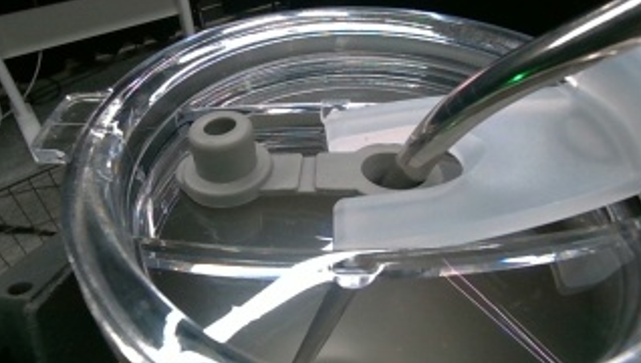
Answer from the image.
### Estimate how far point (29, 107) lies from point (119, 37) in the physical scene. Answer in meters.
0.546 meters

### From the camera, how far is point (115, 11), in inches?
71.3 inches

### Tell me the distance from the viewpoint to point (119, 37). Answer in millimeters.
2065 millimeters

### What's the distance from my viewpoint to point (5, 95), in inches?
69.3 inches

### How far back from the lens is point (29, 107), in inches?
68.7 inches

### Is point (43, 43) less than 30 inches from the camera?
no

